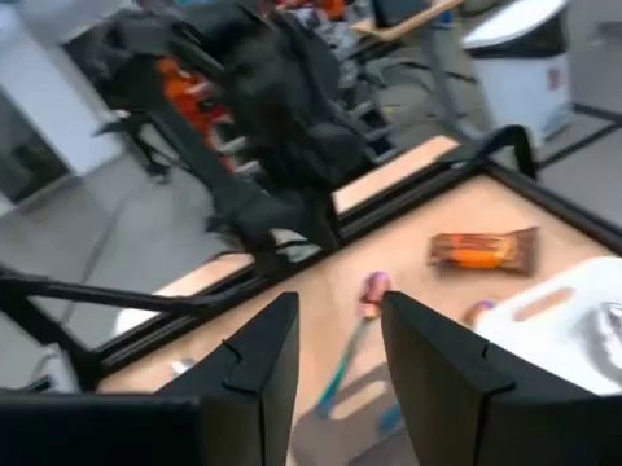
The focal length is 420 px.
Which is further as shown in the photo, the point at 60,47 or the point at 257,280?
the point at 60,47

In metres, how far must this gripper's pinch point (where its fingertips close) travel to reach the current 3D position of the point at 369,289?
0.450

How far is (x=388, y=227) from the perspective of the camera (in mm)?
672

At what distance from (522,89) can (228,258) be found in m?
1.785

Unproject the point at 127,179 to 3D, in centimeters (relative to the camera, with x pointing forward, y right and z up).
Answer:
(484.8, -216.1, 63.3)

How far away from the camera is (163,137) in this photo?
58.0 centimetres

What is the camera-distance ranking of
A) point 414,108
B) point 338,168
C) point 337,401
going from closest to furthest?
point 337,401 < point 338,168 < point 414,108

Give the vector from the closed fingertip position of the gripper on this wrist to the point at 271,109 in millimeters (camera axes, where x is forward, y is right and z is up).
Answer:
(255, -42, 127)

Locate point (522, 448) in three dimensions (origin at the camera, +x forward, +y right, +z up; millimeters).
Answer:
(50, 25, -26)

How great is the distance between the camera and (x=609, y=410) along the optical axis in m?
0.038

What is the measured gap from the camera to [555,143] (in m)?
2.118

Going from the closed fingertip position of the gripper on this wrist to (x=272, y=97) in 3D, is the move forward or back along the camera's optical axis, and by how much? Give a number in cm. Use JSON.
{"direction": "forward", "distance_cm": 24.0}

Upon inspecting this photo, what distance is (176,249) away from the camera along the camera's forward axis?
2945 mm

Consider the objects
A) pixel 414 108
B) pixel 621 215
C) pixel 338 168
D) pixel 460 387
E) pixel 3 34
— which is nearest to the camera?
pixel 460 387

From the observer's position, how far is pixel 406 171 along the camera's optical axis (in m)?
0.772

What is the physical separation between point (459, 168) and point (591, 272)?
1.125 feet

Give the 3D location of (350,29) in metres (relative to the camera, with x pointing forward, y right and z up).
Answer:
(2.087, 0.196, 1.017)

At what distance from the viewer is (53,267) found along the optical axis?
3.808 m

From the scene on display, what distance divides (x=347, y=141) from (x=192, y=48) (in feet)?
0.528

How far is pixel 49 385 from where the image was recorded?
2.386 ft

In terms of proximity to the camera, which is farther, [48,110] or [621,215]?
[48,110]

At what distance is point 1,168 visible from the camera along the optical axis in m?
4.444

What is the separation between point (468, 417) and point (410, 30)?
225.1 centimetres

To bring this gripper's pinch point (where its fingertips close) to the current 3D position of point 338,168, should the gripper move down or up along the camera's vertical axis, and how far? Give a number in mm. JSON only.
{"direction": "up", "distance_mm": 82}

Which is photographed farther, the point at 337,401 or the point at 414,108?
the point at 414,108

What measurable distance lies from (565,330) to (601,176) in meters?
1.745

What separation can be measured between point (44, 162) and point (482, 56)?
460.0 centimetres
